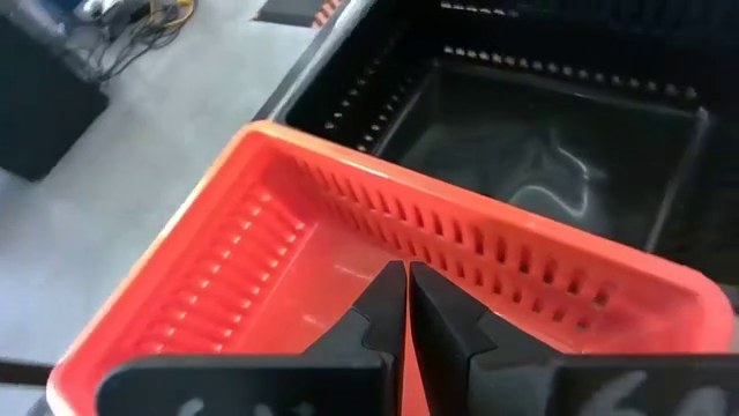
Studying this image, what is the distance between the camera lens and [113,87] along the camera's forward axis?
2.067 m

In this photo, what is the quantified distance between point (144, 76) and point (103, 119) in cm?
31.4

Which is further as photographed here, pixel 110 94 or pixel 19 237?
pixel 110 94

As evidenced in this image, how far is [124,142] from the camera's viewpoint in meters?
1.792

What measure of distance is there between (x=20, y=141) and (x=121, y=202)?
2.130ft

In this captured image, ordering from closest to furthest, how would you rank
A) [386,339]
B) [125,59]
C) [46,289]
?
[386,339]
[46,289]
[125,59]

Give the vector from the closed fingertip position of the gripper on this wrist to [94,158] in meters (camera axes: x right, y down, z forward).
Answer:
(-1.372, -0.275, 1.700)

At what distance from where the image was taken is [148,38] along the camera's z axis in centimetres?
218.5

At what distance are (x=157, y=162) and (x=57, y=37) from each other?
1472 millimetres

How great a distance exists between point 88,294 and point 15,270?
0.503 meters

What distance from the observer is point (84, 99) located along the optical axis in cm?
190.1

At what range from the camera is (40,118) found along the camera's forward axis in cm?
176.9

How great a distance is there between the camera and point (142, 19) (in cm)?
229.8

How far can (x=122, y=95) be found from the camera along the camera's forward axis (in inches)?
78.71

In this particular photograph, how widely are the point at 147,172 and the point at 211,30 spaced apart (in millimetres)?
900

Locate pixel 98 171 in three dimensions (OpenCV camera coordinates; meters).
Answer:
(-1.295, -0.187, 1.750)

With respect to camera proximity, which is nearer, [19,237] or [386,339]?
[386,339]

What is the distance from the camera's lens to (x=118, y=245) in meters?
1.482

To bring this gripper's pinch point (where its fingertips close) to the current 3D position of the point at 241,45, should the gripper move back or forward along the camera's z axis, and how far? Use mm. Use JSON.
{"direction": "forward", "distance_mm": 1747}

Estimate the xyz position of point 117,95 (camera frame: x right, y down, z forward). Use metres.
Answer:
(-1.392, -0.631, 2.016)

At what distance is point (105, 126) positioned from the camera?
1.910m

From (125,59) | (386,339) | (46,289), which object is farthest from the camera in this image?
(125,59)

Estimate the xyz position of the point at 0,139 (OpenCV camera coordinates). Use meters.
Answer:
(-1.676, -0.324, 1.670)

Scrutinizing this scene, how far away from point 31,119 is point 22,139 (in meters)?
0.101

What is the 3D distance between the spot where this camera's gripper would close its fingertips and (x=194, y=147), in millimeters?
1717

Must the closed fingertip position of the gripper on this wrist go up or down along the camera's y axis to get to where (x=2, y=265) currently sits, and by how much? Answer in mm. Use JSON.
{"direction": "down", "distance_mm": 220}

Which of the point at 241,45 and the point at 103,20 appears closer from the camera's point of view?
the point at 241,45
